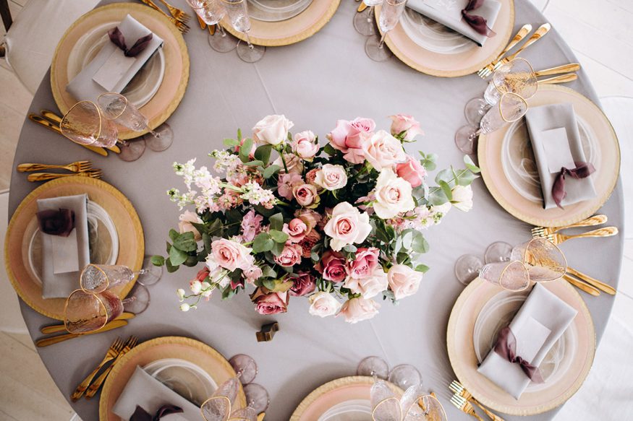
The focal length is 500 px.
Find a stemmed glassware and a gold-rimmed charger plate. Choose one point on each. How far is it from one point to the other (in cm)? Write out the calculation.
Stemmed glassware: pixel (491, 121), depth ≈ 114.3 cm
Gold-rimmed charger plate: pixel (493, 391), depth ≈ 111.3 cm
Difference across the image ≈ 60.5 cm
Depth difference = 114.3 - 111.3 = 3.0 cm
Distance = sqrt(difference across the image^2 + depth difference^2) = sqrt(60.5^2 + 3.0^2) = 60.6 cm
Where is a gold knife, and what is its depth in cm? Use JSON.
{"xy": [74, 336], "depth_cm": 112.0}
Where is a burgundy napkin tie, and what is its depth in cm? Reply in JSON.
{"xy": [511, 355], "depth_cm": 109.4}
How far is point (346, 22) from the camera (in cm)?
120.2
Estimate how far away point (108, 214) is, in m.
1.130
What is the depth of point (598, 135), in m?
1.174
